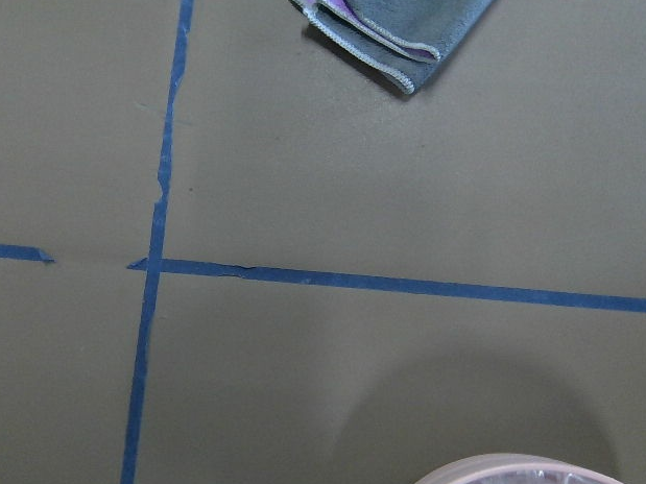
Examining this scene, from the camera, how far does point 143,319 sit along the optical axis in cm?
35.0

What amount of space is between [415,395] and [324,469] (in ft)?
0.272

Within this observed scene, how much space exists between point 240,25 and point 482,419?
1.117 ft

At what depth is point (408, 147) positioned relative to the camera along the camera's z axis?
35.8cm

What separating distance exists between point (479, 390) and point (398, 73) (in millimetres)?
234

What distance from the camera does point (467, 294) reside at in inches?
13.68

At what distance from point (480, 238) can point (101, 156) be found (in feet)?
0.939

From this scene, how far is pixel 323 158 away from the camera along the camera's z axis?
358 millimetres

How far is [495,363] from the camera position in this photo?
1.125 ft

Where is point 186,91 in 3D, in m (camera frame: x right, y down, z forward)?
(-0.103, -0.113, 0.364)

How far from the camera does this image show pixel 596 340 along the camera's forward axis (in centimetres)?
34.3

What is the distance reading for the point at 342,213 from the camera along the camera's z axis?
1.162ft

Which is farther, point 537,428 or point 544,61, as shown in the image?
point 544,61

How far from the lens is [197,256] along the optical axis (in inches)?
13.90

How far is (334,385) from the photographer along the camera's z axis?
0.344m

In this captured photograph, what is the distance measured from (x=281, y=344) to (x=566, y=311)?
20.6cm

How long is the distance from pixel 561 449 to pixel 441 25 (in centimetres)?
31.2

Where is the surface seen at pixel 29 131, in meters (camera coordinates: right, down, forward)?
(-0.220, -0.083, 0.363)

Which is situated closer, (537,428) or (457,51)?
(537,428)

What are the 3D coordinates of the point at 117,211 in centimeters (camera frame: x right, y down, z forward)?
(-15.2, -2.3, 35.7)

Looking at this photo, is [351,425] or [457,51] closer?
[351,425]
